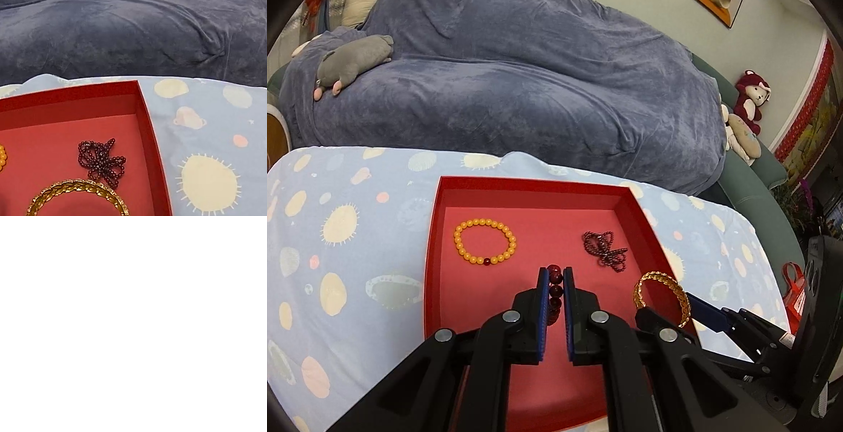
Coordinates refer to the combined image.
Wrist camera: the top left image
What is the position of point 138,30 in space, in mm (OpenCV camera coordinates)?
(26, -240, 695)

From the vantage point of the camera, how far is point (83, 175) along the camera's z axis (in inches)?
8.35

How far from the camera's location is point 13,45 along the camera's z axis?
26.83 inches

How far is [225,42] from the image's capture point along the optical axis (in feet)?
2.303

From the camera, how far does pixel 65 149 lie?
237mm

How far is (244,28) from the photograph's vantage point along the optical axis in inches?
27.77

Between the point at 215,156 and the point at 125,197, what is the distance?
0.106 meters

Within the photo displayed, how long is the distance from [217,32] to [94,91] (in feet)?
1.975

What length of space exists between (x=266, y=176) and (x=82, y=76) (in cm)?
64.5

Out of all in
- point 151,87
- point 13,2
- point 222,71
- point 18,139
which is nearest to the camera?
point 18,139

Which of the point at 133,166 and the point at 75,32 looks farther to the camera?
the point at 75,32

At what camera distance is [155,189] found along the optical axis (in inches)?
7.34

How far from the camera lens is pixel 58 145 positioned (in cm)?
24.1

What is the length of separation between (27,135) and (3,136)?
34mm

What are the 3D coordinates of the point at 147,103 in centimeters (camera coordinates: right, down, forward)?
(1.8, -0.6, 29.1)

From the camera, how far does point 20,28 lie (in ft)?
2.314

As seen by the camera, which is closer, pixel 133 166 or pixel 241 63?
pixel 133 166
